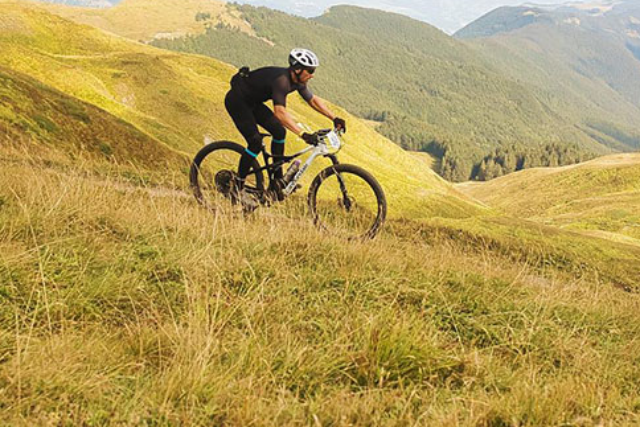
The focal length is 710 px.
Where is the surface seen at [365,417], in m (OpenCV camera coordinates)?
(0.36, 1.47, 5.38)

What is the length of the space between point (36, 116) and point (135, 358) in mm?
42677

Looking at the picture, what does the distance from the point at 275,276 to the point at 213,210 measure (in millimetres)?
3999

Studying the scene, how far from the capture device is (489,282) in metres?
10.2

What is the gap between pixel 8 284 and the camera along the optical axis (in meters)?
7.45

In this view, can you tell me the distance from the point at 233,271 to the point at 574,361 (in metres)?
3.98

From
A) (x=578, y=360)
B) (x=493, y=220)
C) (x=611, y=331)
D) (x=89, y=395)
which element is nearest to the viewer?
(x=89, y=395)

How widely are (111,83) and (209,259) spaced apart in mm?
75110

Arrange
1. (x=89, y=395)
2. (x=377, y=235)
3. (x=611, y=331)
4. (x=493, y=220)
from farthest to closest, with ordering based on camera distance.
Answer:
(x=493, y=220)
(x=377, y=235)
(x=611, y=331)
(x=89, y=395)

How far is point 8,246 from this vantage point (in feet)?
26.9

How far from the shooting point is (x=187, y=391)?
5.45 metres

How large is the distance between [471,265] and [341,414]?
652cm

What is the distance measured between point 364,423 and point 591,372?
3206 millimetres

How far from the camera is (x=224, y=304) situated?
755cm

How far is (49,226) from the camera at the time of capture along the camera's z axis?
9.16 metres

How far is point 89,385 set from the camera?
549 centimetres

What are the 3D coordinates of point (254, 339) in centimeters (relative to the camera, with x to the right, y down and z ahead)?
(-56, 110, 660)

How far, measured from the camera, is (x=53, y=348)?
6.04 meters

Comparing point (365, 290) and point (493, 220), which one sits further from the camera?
point (493, 220)

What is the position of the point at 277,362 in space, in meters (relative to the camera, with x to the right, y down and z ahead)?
(-0.34, 1.25, 6.32)

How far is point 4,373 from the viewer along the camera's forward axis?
5.55m

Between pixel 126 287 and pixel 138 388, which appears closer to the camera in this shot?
pixel 138 388
